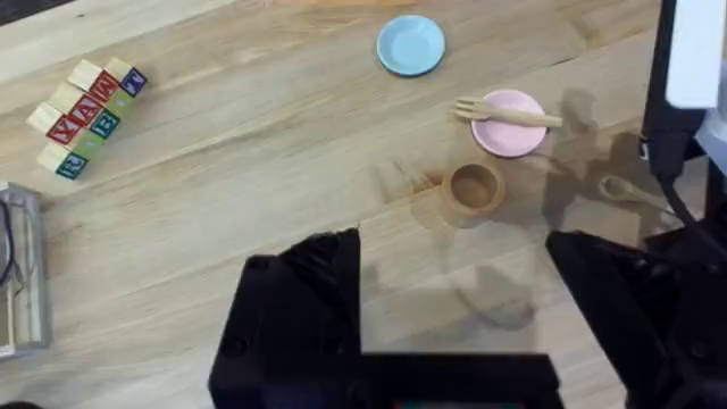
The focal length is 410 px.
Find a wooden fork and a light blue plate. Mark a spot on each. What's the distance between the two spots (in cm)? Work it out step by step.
Wooden fork: at (475, 109), depth ≈ 45.2 cm
Light blue plate: at (410, 43), depth ≈ 49.3 cm
Gap in the image plane ≈ 11.0 cm
Depth gap = 49.3 - 45.2 = 4.1 cm
Total distance = sqrt(gap in the image plane^2 + depth gap^2) = sqrt(11.0^2 + 4.1^2) = 11.7 cm
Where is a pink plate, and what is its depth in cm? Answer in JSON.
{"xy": [508, 140], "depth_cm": 45.3}
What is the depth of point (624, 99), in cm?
45.9
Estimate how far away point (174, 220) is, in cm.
46.8
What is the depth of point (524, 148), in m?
0.446
